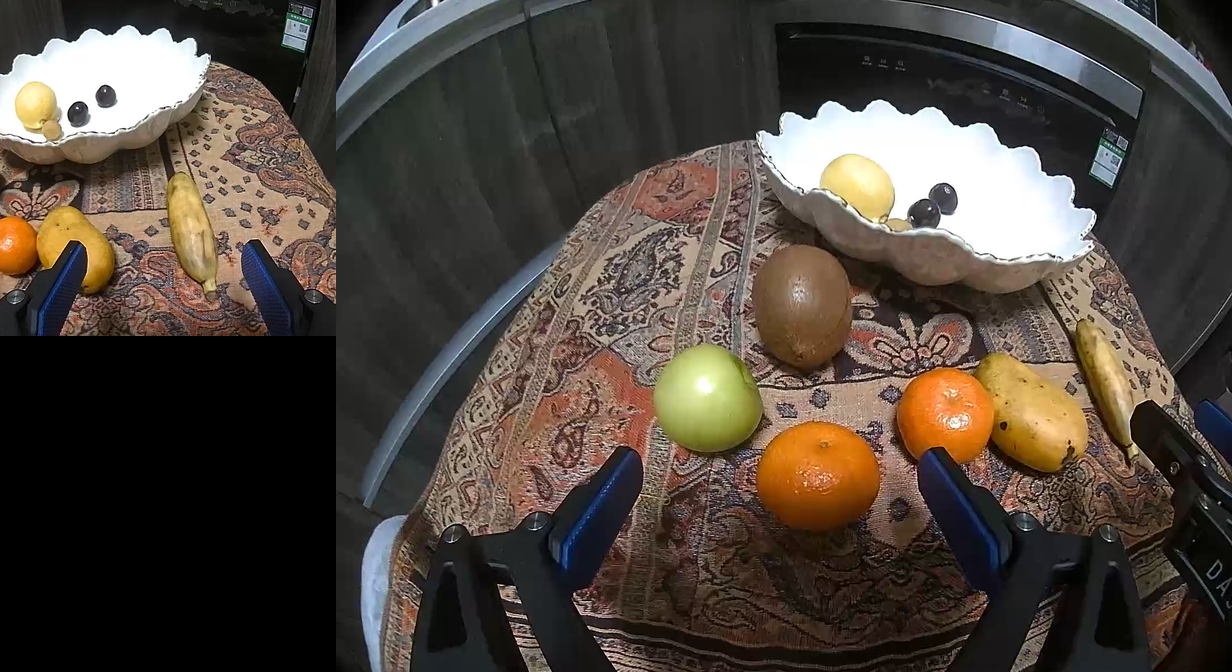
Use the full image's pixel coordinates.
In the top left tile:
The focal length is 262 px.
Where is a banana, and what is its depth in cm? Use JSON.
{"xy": [191, 231], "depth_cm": 17.7}
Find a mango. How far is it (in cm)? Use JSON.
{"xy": [66, 226], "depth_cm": 17.3}
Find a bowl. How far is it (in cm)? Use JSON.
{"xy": [160, 130], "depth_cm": 22.4}
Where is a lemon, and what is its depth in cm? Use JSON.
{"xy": [35, 104], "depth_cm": 26.4}
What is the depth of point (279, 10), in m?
0.347
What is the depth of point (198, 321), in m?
0.153
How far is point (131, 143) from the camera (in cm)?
22.1
